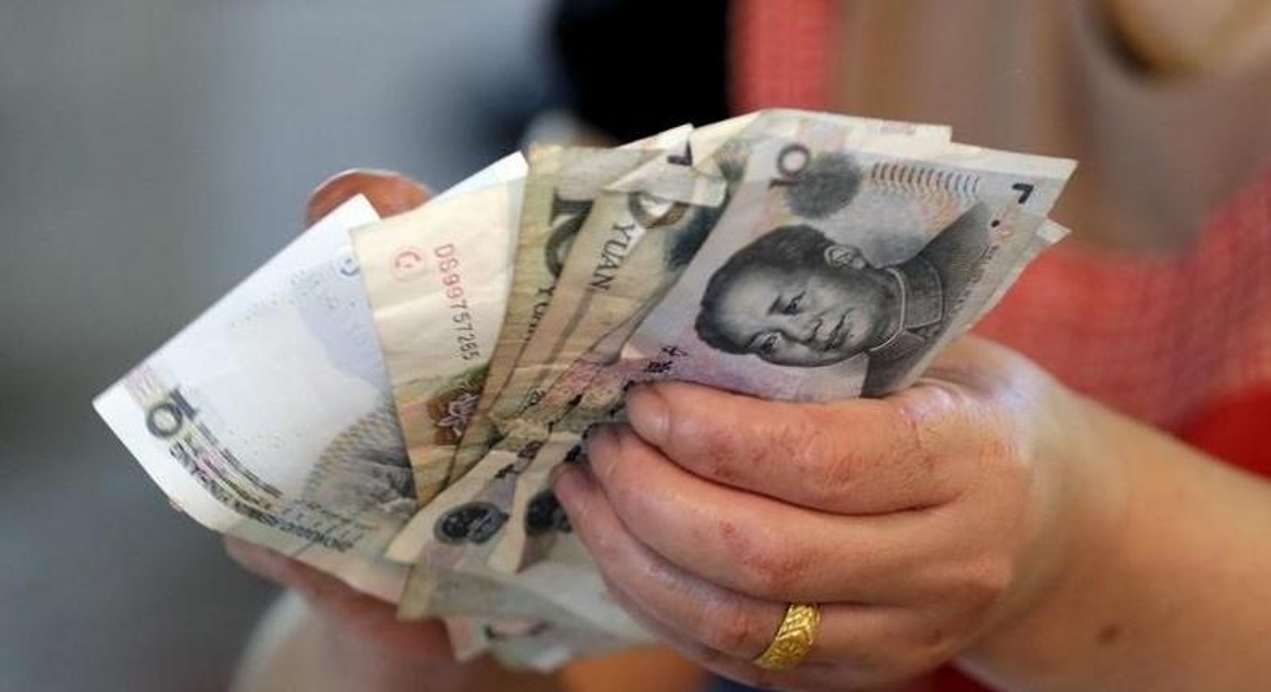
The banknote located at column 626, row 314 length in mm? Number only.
128
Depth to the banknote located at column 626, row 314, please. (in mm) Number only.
527
